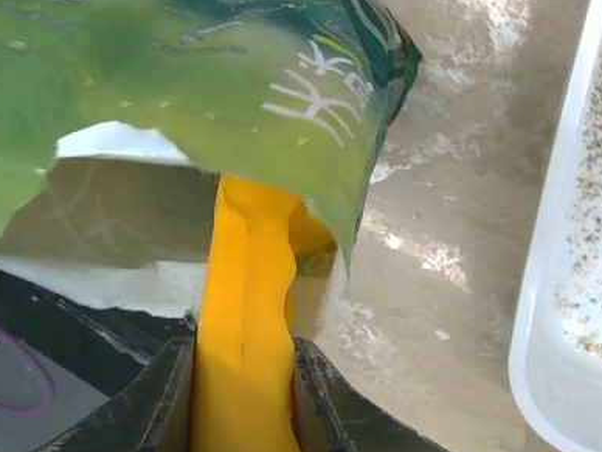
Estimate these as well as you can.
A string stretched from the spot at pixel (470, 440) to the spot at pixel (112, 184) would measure 32.9cm.
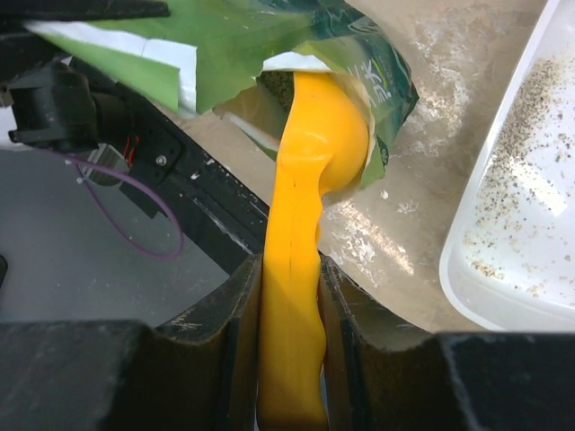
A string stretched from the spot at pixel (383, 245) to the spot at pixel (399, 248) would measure 1.9cm.
